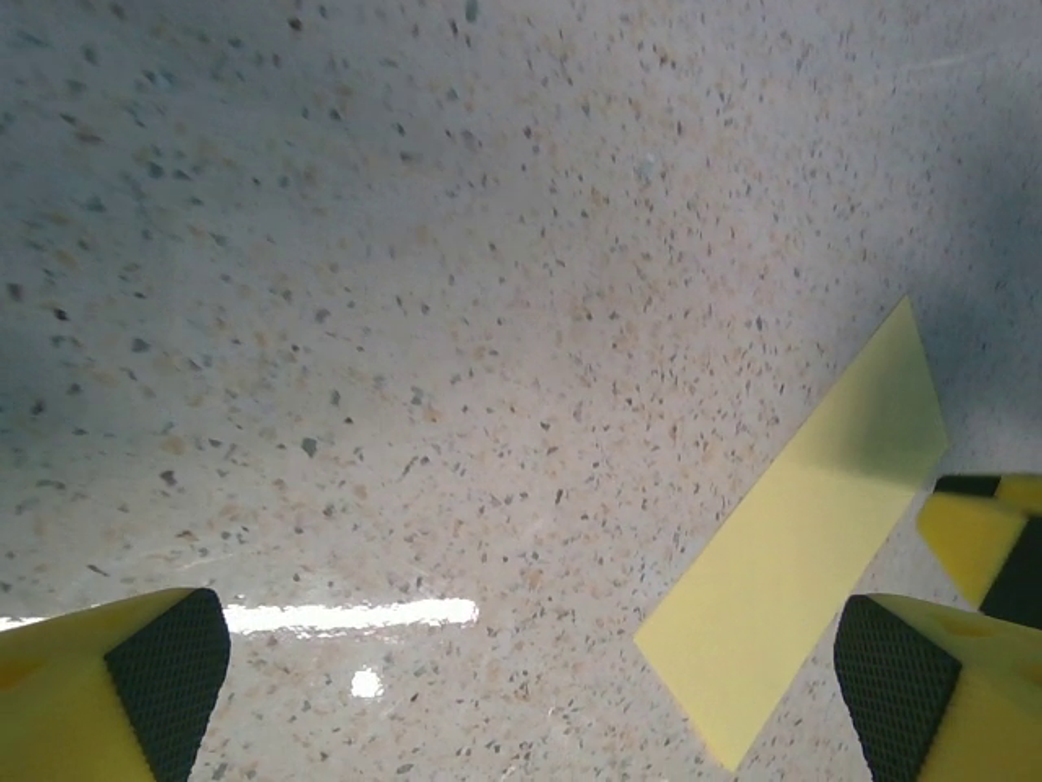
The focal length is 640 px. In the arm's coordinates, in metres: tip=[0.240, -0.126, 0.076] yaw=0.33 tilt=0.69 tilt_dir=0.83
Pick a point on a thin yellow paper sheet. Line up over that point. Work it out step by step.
Thin yellow paper sheet: at (728, 639)
Spot straight below the gripper: (362, 498)
Error right in the image ≈ 0.140 m
Error up in the image ≈ -0.084 m
Image right, in the arm's axes = (cos(yaw), sin(yaw)) = (cos(0.33), sin(0.33)) = (0.946, 0.324)
Image up, in the arm's axes = (-sin(yaw), cos(yaw)) = (-0.324, 0.946)
Move = error right · image right + error up · image up = 0.140 · (0.946, 0.324) + (-0.084) · (-0.324, 0.946) = (0.160, -0.034) m
Target = tip + move = (0.240, -0.126) + (0.160, -0.034) = (0.400, -0.160) m
Distance to move = √(0.160² + (-0.034)²) = 0.164 m
Lined up before the move (within 0.02 m)? 0.164 ≥ 0.02, so no
